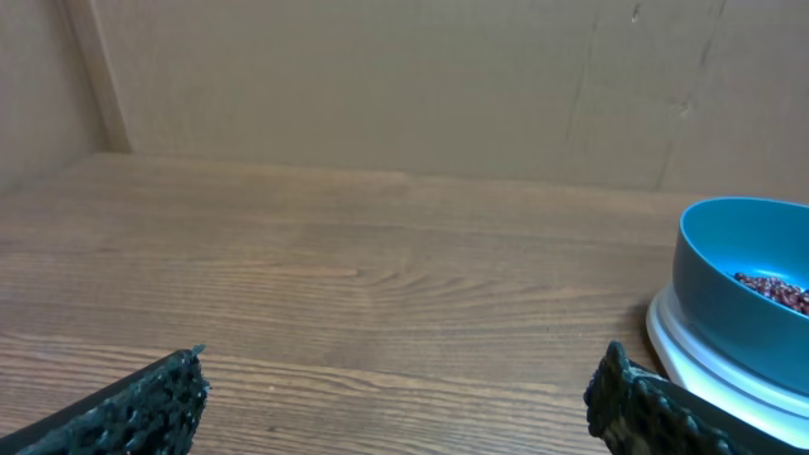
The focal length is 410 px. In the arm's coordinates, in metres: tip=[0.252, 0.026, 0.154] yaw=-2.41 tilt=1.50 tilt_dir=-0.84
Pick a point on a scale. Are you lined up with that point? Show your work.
Scale: pixel (702, 367)
Where the gripper would land if lowered vertically: below the image
Error right in the image ~ 0.208 m
Error up in the image ~ 0.127 m
Image right, in the arm's axes = (cos(yaw), sin(yaw)) = (cos(-2.41), sin(-2.41)) = (-0.744, -0.668)
Image up, in the arm's axes = (-sin(yaw), cos(yaw)) = (0.668, -0.744)
Move = error right * image right + error up * image up = 0.208 * (-0.744, -0.668) + 0.127 * (0.668, -0.744) = (-0.070, -0.233) m
Target = tip + move = (0.252, 0.026) + (-0.070, -0.233) = (0.182, -0.207) m
Length of the move = sqrt((-0.070)**2 + (-0.233)**2) = 0.243 m
Lined up (within 0.02 m)? 0.243 >= 0.02, so no
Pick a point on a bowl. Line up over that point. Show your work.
Bowl: pixel (741, 297)
Where the gripper would land if lowered vertically: below the image
Error right in the image ~ 0.197 m
Error up in the image ~ 0.118 m
Image right, in the arm's axes = (cos(yaw), sin(yaw)) = (cos(-2.41), sin(-2.41)) = (-0.744, -0.668)
Image up, in the arm's axes = (-sin(yaw), cos(yaw)) = (0.668, -0.744)
Move = error right * image right + error up * image up = 0.197 * (-0.744, -0.668) + 0.118 * (0.668, -0.744) = (-0.068, -0.219) m
Target = tip + move = (0.252, 0.026) + (-0.068, -0.219) = (0.184, -0.193) m
Length of the move = sqrt((-0.068)**2 + (-0.219)**2) = 0.229 m
Lined up to begin with (within 0.02 m)? 0.229 >= 0.02, so no
